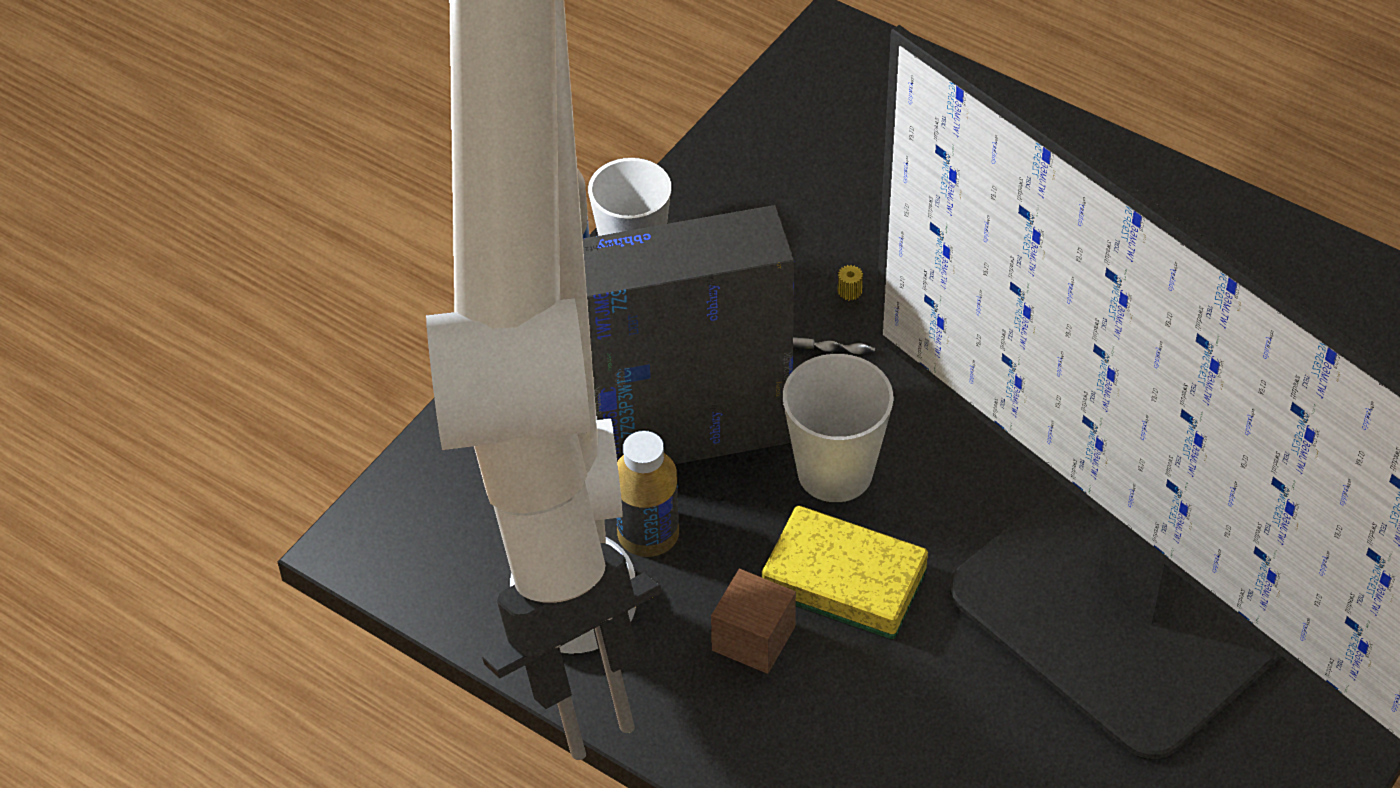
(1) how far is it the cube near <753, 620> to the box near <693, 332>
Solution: About 0.22 m
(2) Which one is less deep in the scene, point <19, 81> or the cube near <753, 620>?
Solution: The cube near <753, 620>
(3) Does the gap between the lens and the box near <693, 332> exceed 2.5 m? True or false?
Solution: False
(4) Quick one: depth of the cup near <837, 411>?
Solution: About 2.03 m
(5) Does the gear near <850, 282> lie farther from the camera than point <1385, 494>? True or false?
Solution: True
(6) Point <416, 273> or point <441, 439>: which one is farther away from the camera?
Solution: Point <416, 273>
